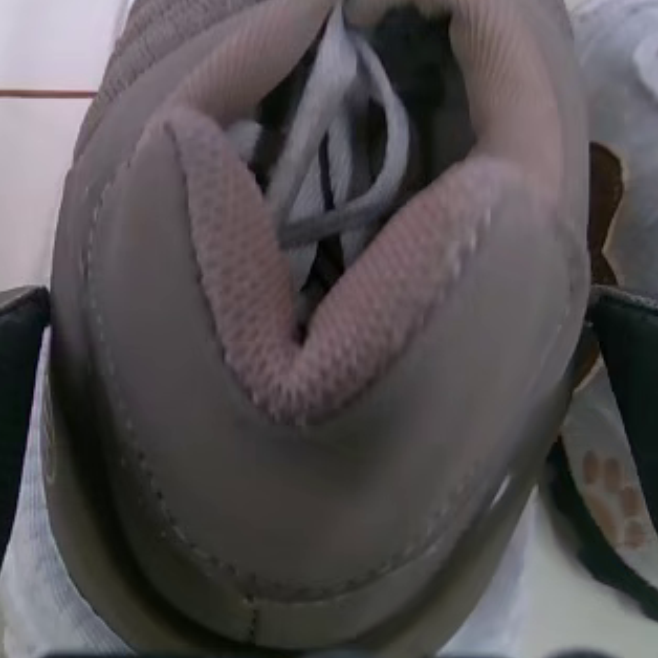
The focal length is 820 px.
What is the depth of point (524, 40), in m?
0.088
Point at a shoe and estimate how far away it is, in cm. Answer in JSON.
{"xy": [313, 122], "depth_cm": 9.1}
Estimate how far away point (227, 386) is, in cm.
7.1
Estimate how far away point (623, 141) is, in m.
0.146
